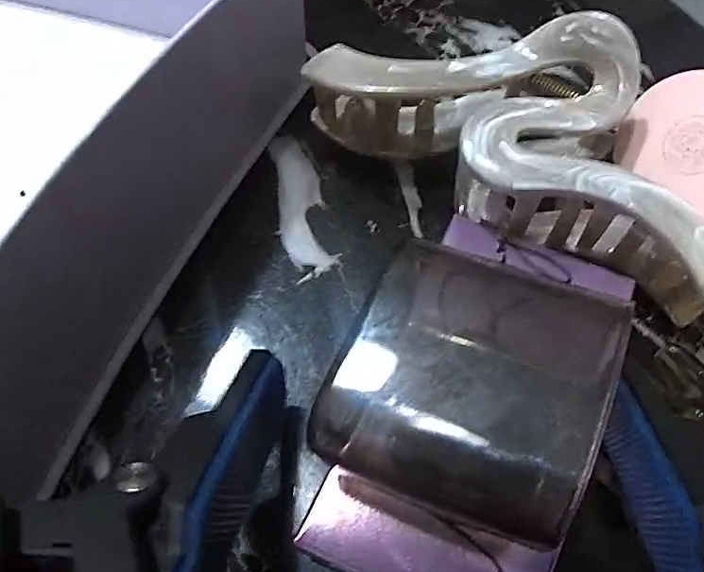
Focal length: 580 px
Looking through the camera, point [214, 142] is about 147 millimeters away.
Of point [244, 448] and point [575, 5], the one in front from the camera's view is point [244, 448].
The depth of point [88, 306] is 122 millimeters.
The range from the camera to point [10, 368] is 102 millimeters.
